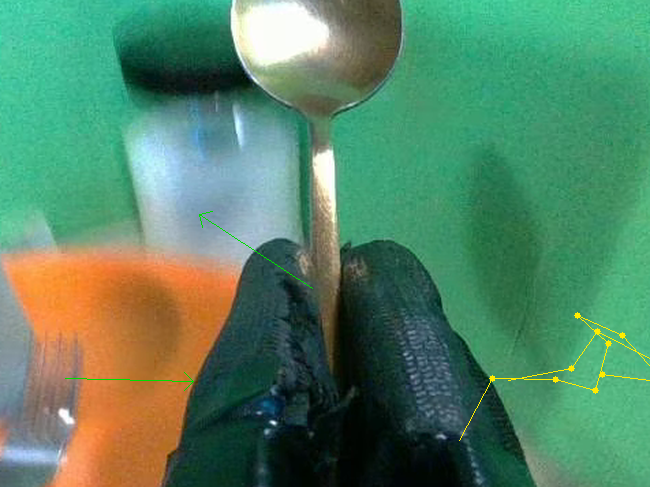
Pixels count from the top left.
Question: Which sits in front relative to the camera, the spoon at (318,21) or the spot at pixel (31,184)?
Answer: spoon at (318,21)

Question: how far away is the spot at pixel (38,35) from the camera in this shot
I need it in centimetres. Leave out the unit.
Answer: 30.8

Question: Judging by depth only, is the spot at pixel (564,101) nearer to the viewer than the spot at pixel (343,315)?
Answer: no

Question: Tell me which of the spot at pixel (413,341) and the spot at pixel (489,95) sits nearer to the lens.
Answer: spot at pixel (413,341)

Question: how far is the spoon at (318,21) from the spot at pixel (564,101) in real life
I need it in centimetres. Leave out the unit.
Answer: 11.2

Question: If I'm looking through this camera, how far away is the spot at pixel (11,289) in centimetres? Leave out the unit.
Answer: 19.0

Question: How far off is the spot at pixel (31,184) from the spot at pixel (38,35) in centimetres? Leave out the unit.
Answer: 9.5

